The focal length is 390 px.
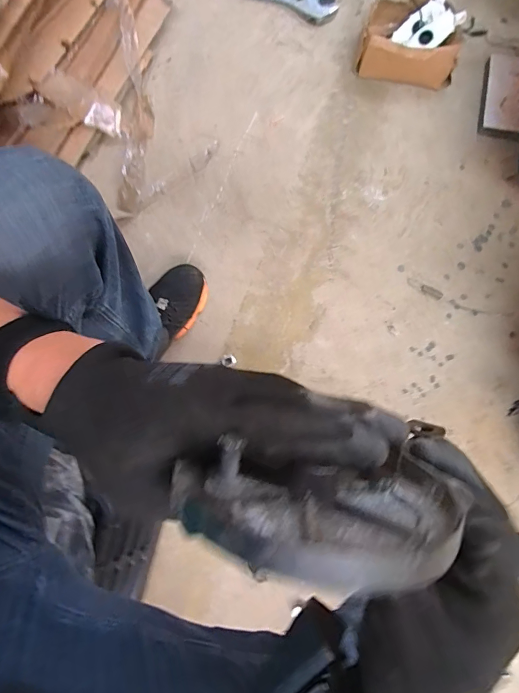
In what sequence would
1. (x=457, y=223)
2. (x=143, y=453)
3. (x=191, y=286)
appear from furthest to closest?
(x=457, y=223)
(x=191, y=286)
(x=143, y=453)

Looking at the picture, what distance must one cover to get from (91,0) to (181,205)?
1.424 ft

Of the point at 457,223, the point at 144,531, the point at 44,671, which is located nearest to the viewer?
the point at 44,671

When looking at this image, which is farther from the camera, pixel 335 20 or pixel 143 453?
pixel 335 20

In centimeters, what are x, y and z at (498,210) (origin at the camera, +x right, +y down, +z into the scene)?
(48.9, -28.1, 77.3)

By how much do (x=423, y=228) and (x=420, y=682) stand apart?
755mm

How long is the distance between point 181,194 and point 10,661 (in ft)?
2.393

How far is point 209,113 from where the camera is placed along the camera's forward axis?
796mm

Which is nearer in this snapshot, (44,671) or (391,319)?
(44,671)

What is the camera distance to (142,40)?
78.8cm

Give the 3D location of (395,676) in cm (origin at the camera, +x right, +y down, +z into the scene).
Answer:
(6.6, 15.9, 19.4)

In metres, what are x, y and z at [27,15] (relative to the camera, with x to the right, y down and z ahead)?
(-0.391, -0.560, 0.632)

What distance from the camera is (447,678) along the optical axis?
0.625ft

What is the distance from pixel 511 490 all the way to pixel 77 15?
47.61 inches

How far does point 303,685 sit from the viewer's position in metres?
0.240

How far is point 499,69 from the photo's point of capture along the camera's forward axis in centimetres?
80.7

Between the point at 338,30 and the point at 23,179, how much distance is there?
2.927 feet

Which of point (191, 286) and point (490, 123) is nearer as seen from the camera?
point (191, 286)

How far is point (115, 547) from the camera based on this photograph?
53.8cm

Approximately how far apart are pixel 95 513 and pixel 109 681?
22.9 centimetres

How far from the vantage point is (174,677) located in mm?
323

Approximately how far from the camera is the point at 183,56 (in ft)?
2.682

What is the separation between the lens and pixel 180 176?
2.583 ft
